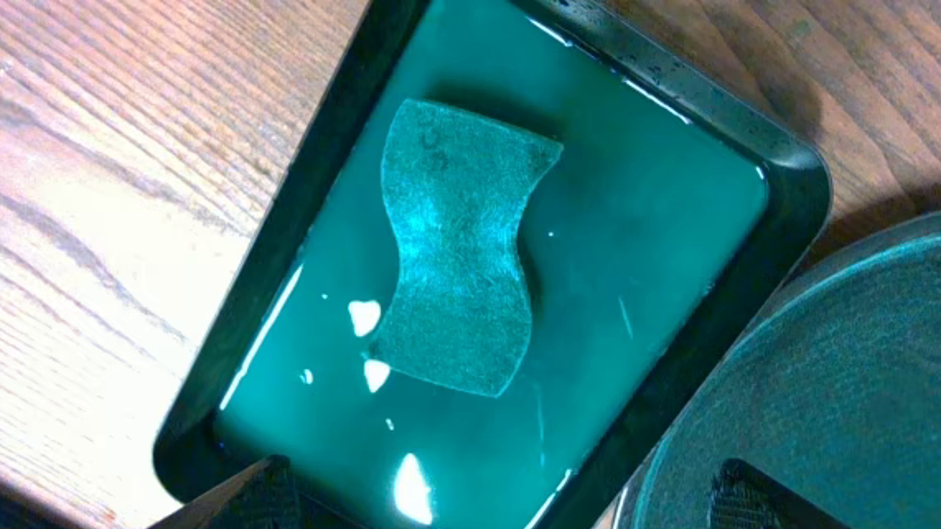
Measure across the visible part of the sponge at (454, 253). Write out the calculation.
Physical size: about 11.3 cm
Edge pixels: (433, 383), (478, 116)
Size in pixels = sqrt((478 - 433)^2 + (383 - 116)^2) = 271 px
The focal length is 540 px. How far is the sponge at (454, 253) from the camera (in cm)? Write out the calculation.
Depth = focal length * physical size / size in pixels = 540 * 11.3 / 271 = 22.5 cm
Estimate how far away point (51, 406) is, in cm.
27.9
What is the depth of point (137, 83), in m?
0.239
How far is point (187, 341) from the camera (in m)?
0.268
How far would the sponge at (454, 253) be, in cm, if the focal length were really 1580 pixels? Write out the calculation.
Depth = focal length * physical size / size in pixels = 1580 * 11.3 / 271 = 65.9 cm
